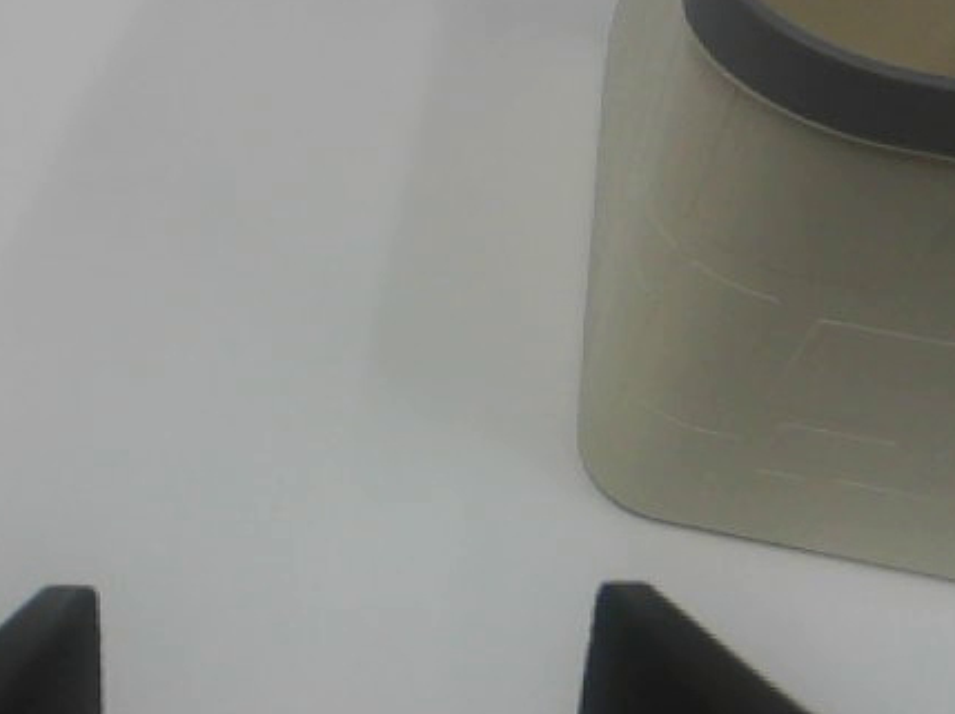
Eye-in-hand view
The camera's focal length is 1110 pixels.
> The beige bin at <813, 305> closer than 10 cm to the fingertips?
no
